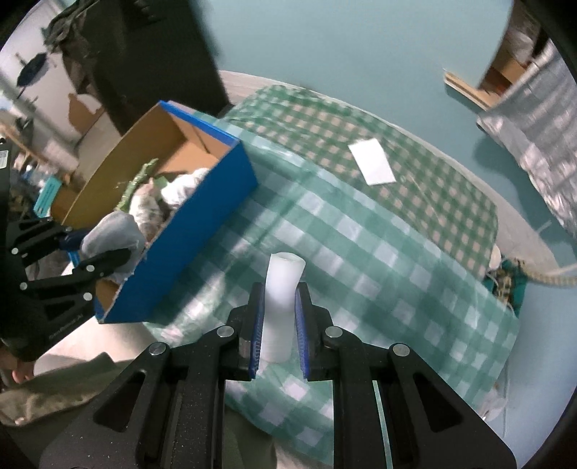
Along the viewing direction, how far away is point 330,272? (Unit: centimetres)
30.1

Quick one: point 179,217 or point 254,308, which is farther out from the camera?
point 179,217

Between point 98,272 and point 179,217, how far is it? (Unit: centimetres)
12.1

